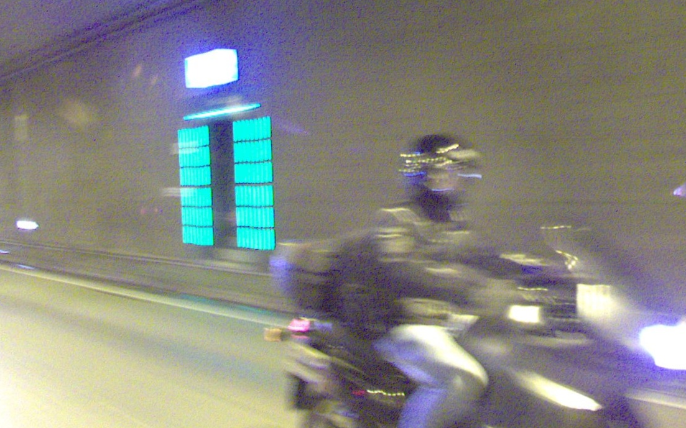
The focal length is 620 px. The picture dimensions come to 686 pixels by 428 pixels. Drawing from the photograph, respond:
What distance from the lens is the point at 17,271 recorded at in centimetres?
1304

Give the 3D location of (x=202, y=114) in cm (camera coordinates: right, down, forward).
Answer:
(-253, -177, 1148)

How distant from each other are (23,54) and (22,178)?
142 inches

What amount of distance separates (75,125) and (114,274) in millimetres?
5340

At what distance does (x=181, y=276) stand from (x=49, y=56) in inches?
359

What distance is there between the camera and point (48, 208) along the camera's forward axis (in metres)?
17.0

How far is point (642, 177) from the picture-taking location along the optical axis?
5.95 metres

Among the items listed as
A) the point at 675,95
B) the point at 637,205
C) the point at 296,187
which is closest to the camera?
the point at 675,95

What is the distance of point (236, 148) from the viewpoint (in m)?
11.8

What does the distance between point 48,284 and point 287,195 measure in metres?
4.43

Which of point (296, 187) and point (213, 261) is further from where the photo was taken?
point (213, 261)

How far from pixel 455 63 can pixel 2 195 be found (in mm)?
16950

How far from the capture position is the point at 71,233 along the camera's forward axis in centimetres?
1619

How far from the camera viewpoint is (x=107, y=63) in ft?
46.3

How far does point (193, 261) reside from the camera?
11992mm

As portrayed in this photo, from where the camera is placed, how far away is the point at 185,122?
11.9 metres

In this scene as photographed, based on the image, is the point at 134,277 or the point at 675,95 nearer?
the point at 675,95

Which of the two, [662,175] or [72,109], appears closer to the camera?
[662,175]

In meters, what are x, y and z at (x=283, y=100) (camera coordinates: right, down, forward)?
(-0.90, -1.74, 9.76)

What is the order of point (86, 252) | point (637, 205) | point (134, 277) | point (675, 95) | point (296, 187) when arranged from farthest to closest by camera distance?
point (86, 252) > point (134, 277) > point (296, 187) > point (637, 205) > point (675, 95)

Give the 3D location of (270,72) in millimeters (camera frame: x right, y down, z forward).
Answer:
(-1147, -2204, 9990)

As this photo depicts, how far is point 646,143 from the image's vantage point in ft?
19.4

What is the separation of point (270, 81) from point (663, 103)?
6096 millimetres
